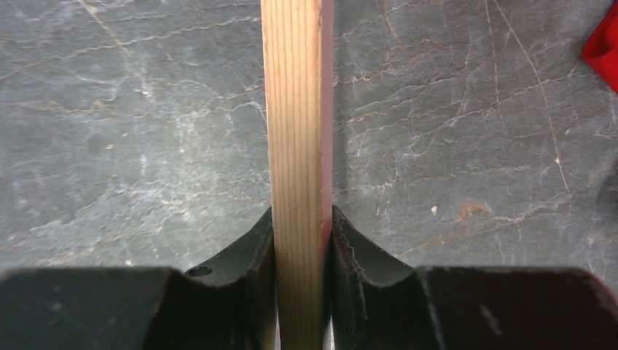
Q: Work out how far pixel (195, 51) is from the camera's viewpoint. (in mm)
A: 160
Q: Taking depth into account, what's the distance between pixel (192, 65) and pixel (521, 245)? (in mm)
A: 217
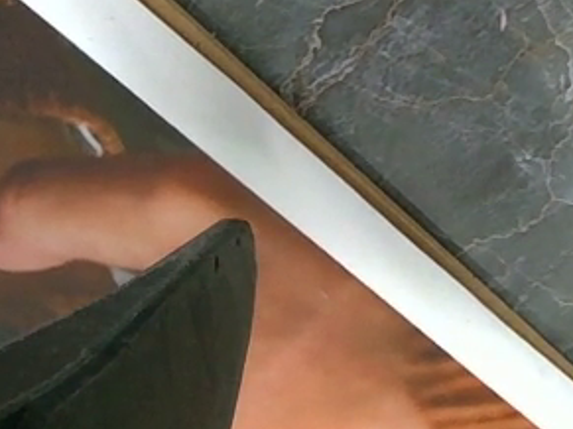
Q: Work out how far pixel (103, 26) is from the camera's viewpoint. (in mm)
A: 168
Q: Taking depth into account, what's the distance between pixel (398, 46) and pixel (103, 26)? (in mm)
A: 56
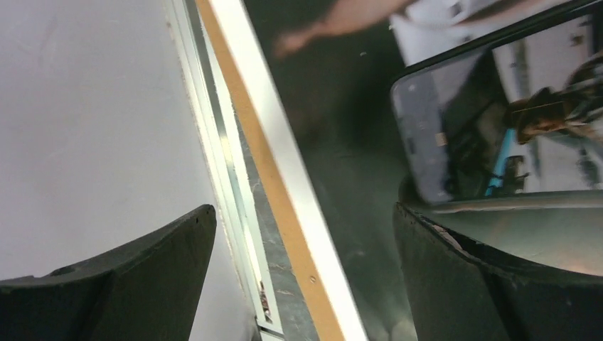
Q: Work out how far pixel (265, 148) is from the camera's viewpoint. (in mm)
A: 182
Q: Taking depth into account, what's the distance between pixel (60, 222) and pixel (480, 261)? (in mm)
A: 217
